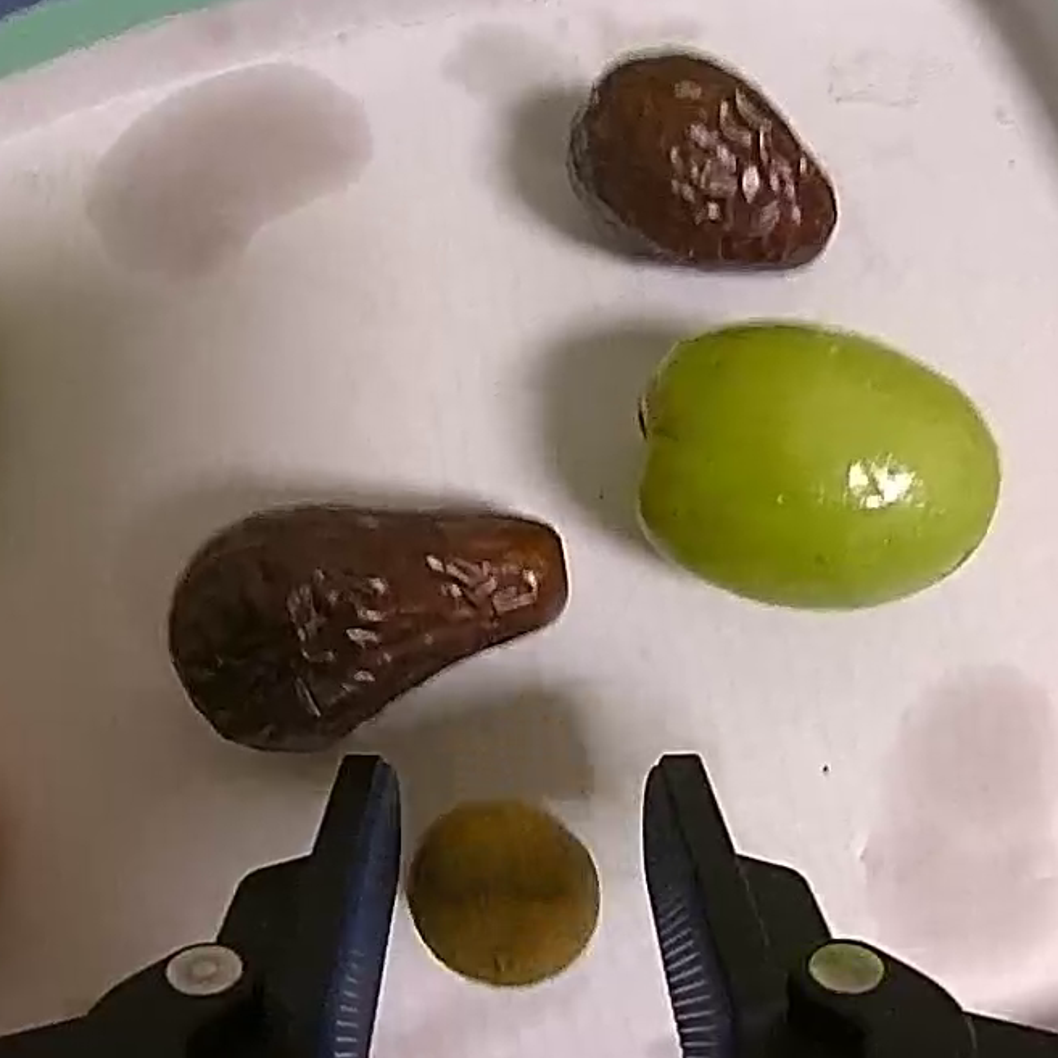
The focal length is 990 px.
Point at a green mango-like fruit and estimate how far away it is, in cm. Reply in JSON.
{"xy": [817, 467], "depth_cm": 12.0}
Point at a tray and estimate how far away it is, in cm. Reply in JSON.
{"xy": [253, 213], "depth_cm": 18.0}
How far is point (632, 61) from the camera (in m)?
0.149
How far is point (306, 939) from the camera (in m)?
0.082
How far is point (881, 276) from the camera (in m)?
0.163
